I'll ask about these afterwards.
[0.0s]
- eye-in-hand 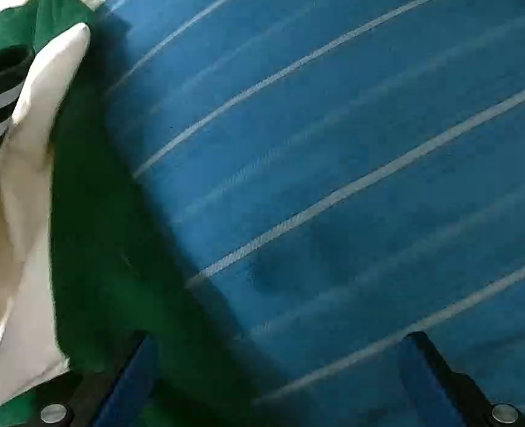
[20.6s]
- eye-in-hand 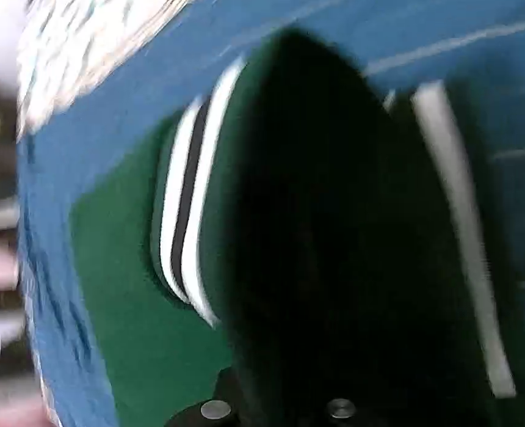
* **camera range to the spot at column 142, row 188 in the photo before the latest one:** 18.1 centimetres
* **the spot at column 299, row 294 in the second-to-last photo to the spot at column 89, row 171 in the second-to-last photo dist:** 12.6 centimetres
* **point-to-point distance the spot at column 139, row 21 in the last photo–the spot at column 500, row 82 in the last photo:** 41.2 centimetres
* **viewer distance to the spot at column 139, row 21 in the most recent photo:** 40.6 centimetres
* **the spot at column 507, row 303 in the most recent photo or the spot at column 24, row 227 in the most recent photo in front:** the spot at column 507, row 303 in the most recent photo
